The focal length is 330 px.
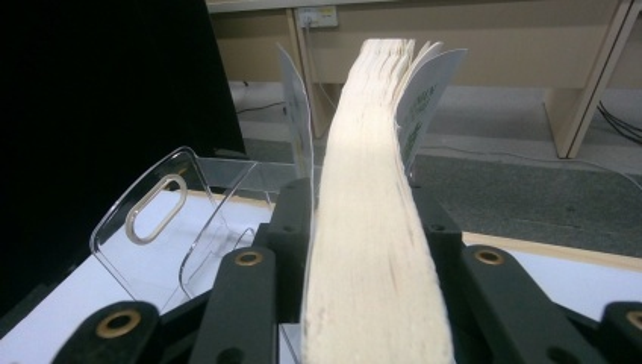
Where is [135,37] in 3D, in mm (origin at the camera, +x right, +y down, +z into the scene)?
(-701, -551, 1238)

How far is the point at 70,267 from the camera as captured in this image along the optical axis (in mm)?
1252

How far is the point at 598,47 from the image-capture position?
116.8 centimetres

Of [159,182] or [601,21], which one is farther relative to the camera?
[601,21]

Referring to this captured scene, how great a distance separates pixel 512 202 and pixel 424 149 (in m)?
0.490

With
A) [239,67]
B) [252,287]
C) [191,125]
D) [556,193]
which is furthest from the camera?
[239,67]

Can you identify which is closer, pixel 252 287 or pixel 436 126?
pixel 252 287

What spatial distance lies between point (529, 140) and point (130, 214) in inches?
70.34

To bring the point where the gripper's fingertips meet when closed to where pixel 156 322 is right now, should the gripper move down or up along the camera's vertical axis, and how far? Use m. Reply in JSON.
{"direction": "down", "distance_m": 0.018}

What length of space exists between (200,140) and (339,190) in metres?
1.588

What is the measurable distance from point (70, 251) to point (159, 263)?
1.201 meters

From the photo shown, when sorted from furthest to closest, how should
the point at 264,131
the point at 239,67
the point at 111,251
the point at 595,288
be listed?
1. the point at 264,131
2. the point at 239,67
3. the point at 595,288
4. the point at 111,251

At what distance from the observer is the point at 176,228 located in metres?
0.425

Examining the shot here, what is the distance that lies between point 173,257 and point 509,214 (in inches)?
49.88

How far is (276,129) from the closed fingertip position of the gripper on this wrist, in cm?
193.2

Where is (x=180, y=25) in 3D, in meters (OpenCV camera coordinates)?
(-0.520, -0.586, 1.219)

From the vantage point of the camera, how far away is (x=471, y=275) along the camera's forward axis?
66mm

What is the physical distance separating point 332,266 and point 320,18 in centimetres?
152.8

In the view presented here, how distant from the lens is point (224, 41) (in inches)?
65.08

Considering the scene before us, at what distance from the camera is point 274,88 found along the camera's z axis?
2.480m

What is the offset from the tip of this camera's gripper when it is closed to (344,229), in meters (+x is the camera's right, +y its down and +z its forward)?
(-0.003, 0.004, -0.037)

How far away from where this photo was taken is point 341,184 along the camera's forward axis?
88mm

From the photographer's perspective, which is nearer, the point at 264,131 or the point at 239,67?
the point at 239,67

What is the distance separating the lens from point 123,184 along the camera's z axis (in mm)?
1397

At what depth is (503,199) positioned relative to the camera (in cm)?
132.9

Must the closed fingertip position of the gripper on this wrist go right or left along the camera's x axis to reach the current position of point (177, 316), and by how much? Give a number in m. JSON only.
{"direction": "left", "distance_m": 0.037}

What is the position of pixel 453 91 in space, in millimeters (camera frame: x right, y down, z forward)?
(852, -582, 2105)
